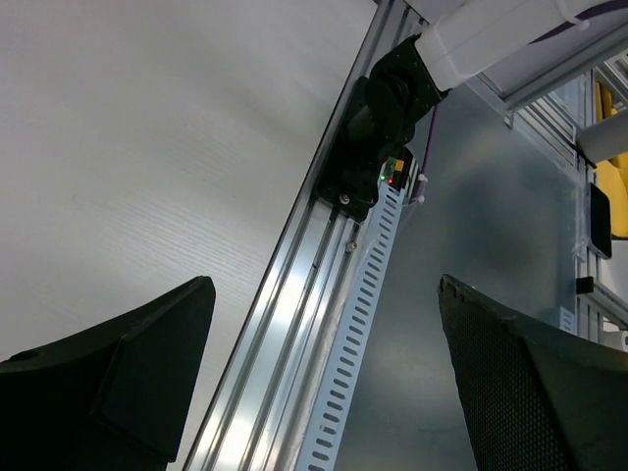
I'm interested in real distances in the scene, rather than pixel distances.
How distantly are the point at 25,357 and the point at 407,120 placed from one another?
359 millimetres

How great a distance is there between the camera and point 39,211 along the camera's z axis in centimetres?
28.5

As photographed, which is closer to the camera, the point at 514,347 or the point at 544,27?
the point at 514,347

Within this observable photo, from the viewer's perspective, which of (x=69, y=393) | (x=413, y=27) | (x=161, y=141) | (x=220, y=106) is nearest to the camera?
(x=69, y=393)

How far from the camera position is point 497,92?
68.0 cm

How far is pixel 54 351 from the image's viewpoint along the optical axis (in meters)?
0.08

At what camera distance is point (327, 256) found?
40.6cm

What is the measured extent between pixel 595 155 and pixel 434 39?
67.1 centimetres

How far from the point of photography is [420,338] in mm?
443

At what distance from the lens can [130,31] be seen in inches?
14.19

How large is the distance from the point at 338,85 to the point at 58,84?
302mm

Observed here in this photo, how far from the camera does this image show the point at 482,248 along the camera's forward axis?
0.55 m

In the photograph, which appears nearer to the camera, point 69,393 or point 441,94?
point 69,393

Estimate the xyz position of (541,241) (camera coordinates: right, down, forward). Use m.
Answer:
(0.367, 0.009, 0.628)

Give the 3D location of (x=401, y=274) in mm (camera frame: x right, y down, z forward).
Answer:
(98, 45, 453)

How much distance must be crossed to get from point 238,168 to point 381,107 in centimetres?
15.1

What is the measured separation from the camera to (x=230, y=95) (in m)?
0.40

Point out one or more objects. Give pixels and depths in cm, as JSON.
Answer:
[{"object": "aluminium rail", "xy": [294, 324], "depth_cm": 36.7}]
